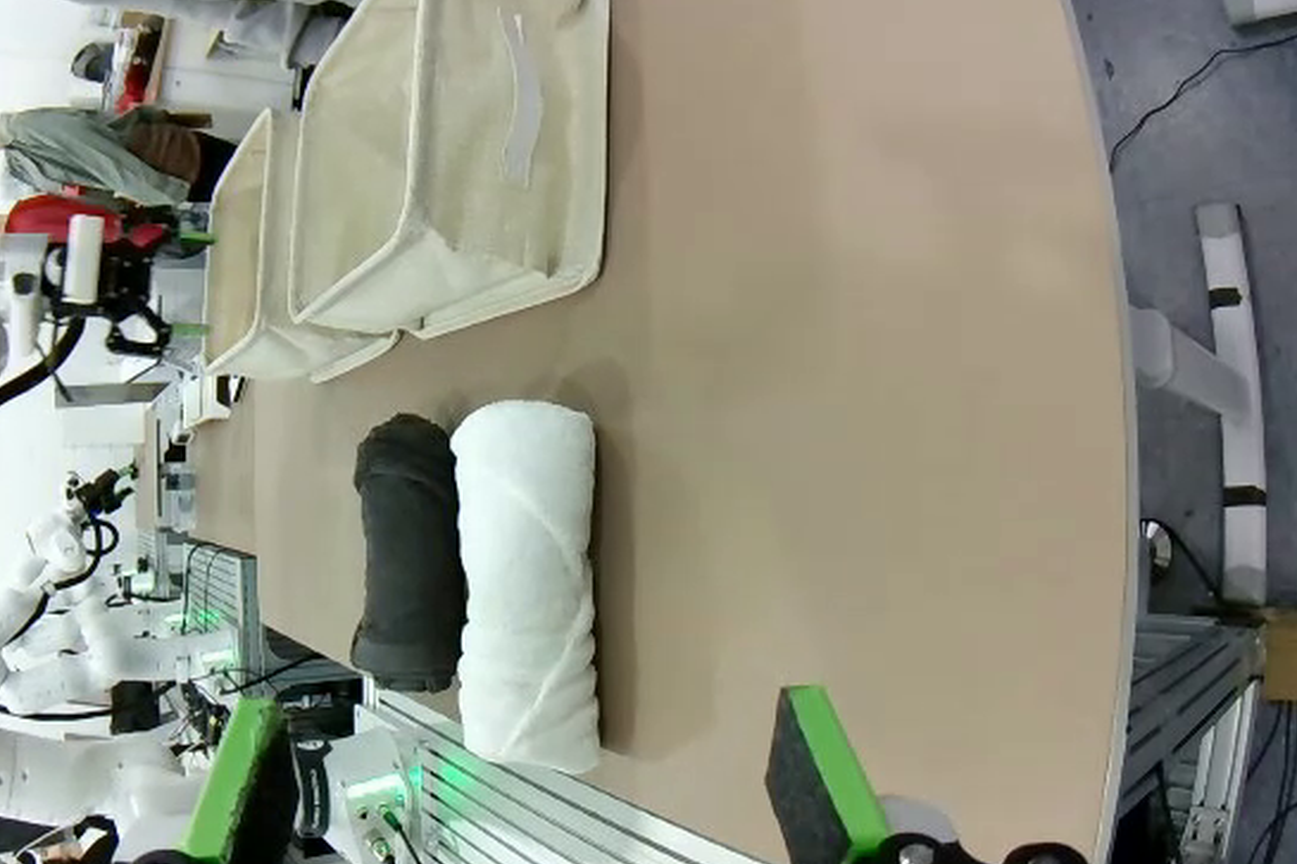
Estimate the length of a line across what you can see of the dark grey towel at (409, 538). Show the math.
Physical size ≈ 21.0 cm
Opposite edges: (406, 691), (413, 415)
Apparent size = √((413 − 406)² + (691 − 415)²) = 276 px
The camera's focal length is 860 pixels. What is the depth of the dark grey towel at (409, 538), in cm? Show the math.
Depth = focal length × physical size / apparent size = 860 × 21.0 / 276 = 65.4 cm
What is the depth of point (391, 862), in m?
1.068
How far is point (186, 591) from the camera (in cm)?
294.4
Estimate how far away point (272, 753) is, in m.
0.139
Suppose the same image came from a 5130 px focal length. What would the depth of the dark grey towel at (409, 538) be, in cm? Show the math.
Depth = focal length × physical size / apparent size = 5130 × 21.0 / 276 = 390.3 cm
